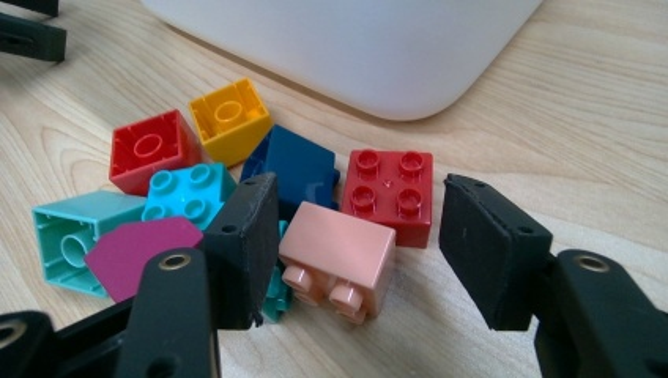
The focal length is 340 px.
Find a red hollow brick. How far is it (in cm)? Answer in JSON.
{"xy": [152, 148], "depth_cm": 15.8}
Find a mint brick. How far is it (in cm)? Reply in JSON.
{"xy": [68, 237], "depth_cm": 12.8}
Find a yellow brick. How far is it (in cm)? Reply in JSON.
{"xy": [232, 118], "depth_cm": 15.3}
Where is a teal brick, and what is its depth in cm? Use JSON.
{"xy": [189, 192], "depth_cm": 13.6}
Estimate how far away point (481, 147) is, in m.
0.152
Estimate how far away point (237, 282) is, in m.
0.073
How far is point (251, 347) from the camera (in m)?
0.119
